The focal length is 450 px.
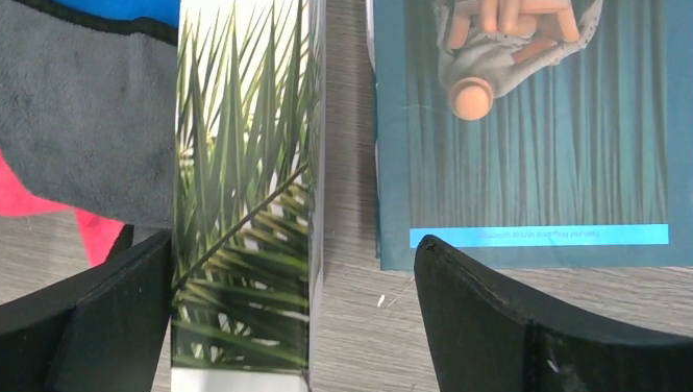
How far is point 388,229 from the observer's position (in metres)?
0.260

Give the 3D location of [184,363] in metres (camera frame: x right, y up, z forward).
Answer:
(-0.046, -0.048, 0.126)

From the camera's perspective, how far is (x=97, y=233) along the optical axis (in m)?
0.278

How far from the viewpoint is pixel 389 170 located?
0.260 meters

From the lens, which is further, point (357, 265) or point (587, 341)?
point (357, 265)

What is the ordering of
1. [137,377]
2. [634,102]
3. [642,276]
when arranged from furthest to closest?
1. [642,276]
2. [634,102]
3. [137,377]

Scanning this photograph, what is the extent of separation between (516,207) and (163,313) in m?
0.200

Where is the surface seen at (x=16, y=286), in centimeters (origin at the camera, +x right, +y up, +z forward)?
(-22.9, -6.3, 29.2)

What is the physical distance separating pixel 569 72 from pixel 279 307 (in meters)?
0.218

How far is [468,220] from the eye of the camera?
261 millimetres

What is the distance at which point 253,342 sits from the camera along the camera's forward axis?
12.6 cm

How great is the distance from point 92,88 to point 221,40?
0.154 m

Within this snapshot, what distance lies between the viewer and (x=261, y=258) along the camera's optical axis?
4.96 inches

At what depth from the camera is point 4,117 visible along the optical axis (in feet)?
0.750

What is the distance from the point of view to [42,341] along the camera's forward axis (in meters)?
0.068

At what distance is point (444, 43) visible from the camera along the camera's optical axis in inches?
10.20

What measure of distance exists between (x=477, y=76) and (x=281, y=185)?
0.174 metres

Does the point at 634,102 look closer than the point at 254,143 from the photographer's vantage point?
No

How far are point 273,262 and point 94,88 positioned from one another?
0.181 meters

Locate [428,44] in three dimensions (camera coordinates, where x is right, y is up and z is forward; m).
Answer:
(0.046, 0.086, 0.259)

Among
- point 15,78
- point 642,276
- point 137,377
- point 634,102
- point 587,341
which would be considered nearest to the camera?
point 587,341

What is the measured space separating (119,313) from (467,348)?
0.080 metres
